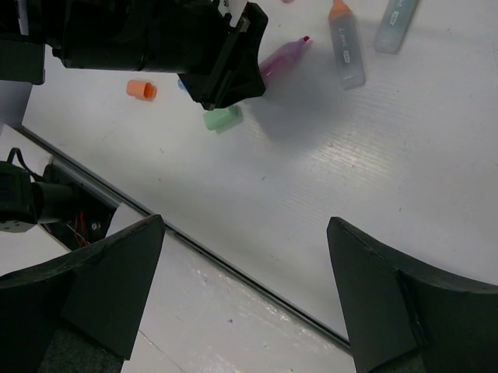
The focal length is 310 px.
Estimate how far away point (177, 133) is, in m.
0.415
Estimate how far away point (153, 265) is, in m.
0.140
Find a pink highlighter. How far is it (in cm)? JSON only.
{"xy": [285, 56], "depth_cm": 34.6}
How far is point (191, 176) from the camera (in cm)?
39.9
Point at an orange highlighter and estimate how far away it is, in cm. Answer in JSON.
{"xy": [341, 22], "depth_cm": 30.8}
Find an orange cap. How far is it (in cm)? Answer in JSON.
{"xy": [142, 89], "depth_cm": 42.9}
